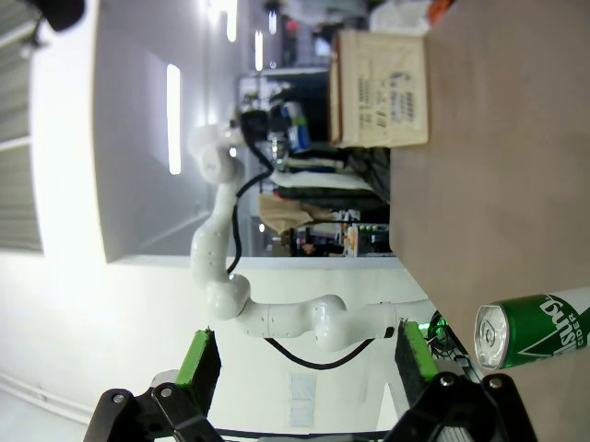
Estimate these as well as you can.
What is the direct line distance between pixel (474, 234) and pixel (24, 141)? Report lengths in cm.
307.5 centimetres.

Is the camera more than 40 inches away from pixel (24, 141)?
Yes.

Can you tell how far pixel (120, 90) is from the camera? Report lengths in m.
1.979 metres.

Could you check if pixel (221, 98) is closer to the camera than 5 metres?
Yes.

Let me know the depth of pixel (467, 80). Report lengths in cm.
47.0 centimetres.

